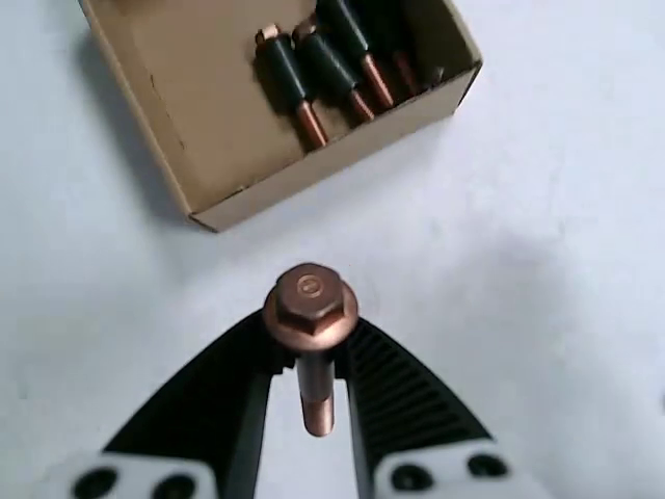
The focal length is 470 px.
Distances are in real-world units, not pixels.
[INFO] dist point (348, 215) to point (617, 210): 15.1 centimetres
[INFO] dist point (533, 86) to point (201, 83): 19.9 centimetres
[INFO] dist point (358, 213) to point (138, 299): 13.5 centimetres
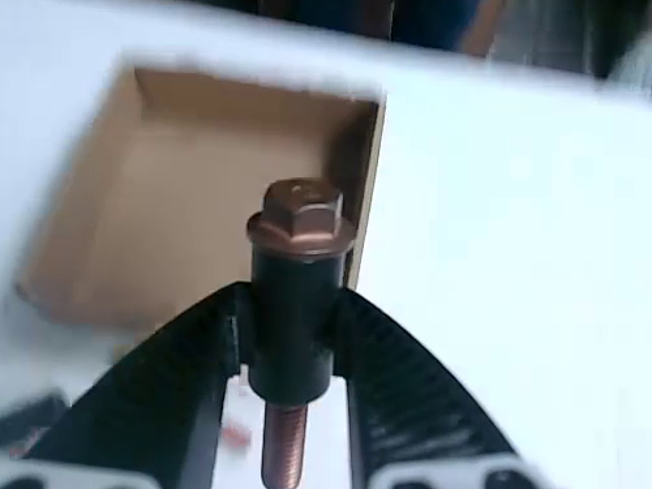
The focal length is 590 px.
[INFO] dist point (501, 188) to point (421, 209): 5.1 centimetres
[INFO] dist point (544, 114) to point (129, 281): 27.3 centimetres
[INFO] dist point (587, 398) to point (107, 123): 28.7 centimetres
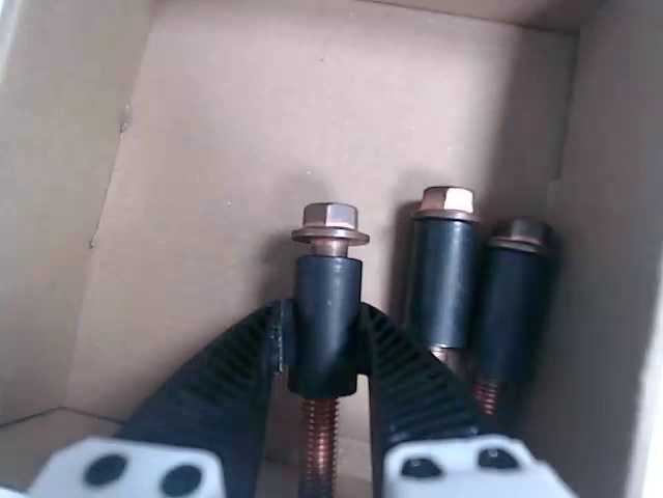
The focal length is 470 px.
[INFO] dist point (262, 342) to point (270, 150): 7.1 centimetres
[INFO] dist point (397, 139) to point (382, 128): 0.6 centimetres
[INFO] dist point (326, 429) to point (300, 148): 8.7 centimetres
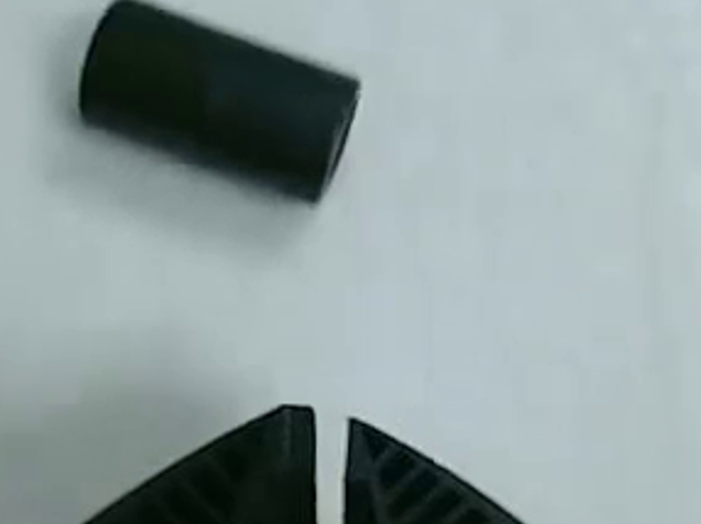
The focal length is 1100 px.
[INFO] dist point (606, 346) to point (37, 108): 8.5 centimetres
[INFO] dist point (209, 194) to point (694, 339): 7.0 centimetres
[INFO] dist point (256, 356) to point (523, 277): 3.8 centimetres
